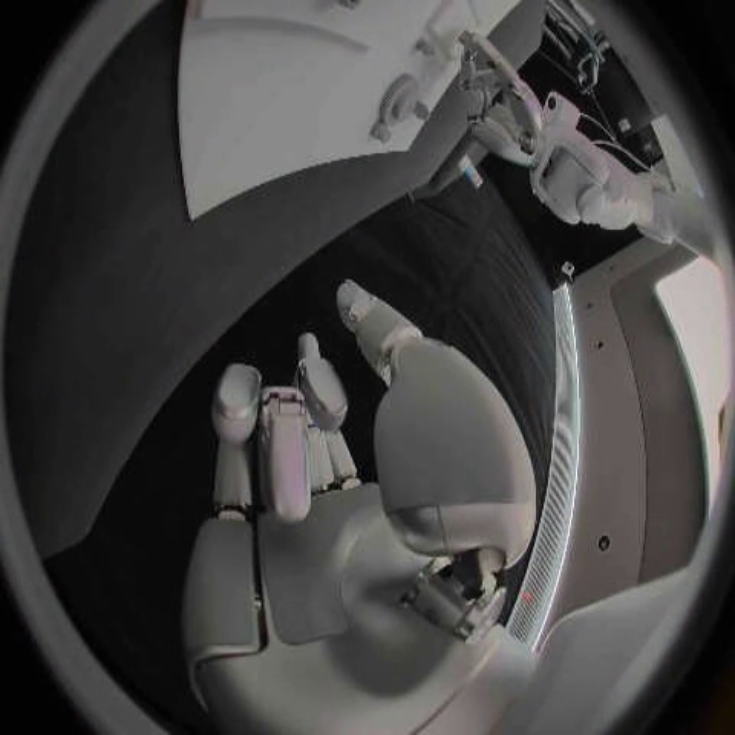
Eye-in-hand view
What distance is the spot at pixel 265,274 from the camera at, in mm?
270 millimetres

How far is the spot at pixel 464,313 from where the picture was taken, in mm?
955 millimetres

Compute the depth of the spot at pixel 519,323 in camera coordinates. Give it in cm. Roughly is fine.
119 centimetres

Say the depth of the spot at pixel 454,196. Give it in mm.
1303 millimetres

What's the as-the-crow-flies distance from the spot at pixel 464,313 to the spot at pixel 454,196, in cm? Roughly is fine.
93 centimetres

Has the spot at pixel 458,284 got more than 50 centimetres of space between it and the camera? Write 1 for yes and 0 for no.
1

